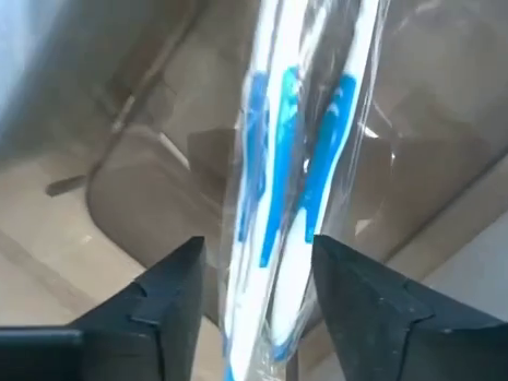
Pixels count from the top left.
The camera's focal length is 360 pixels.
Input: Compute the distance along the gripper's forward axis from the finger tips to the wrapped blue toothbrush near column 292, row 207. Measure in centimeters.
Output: 1.9 centimetres
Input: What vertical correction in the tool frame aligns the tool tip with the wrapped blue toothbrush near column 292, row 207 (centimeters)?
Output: up by 0.7 centimetres
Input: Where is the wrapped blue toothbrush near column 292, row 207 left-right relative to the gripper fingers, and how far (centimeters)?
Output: right by 1.0 centimetres
